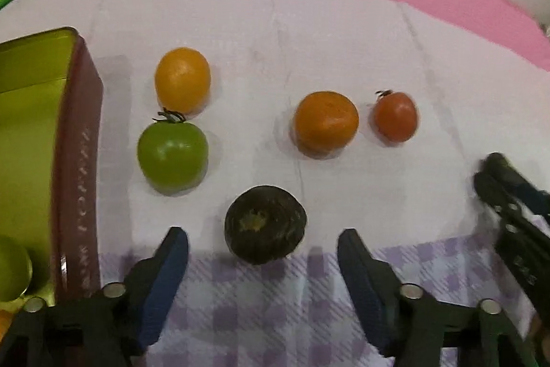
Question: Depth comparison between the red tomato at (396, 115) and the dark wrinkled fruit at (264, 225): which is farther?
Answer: red tomato

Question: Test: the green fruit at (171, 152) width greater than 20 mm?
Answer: yes

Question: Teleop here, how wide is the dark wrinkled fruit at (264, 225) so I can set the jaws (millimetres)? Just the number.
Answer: 39

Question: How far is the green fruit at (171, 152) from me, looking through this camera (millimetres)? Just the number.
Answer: 134

